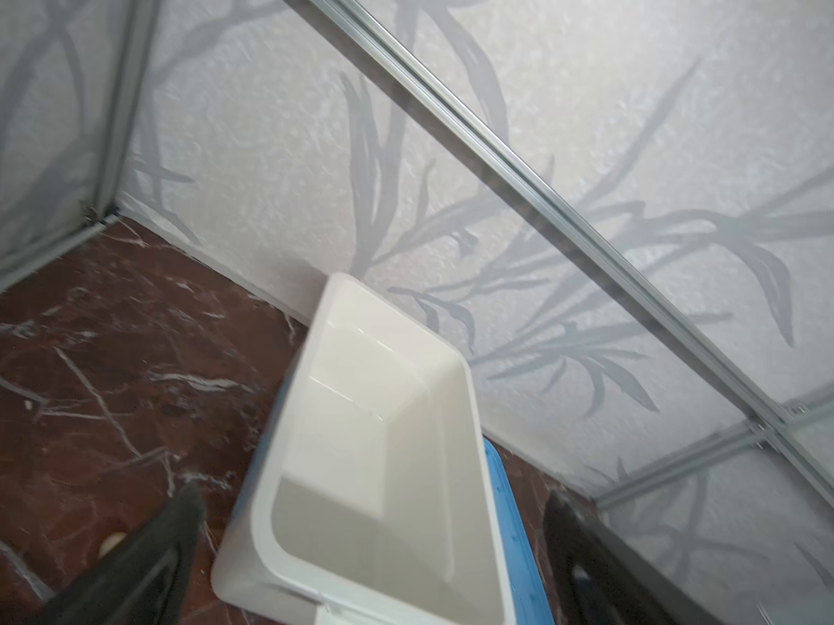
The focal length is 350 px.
Q: I'm trying to aim at the white bin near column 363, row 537 — tell me the sideways and up/down shift. (in inches) Round it.
A: Left 0 in, down 14 in.
Q: How far does the hand have to reach forward to get level with the white bin? (in inches) Round it.
A: 8 in.
